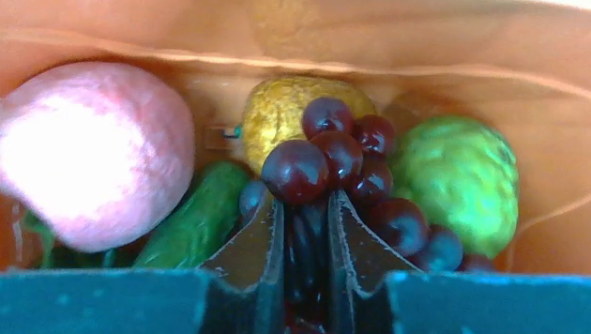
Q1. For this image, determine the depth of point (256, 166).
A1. It's 169 mm away.

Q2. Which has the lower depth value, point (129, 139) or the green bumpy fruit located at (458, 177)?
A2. Point (129, 139), by the look of it.

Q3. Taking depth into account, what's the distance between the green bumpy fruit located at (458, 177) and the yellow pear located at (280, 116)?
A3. It comes to 75 mm.

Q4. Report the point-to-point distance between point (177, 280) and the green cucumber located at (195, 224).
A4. About 127 mm.

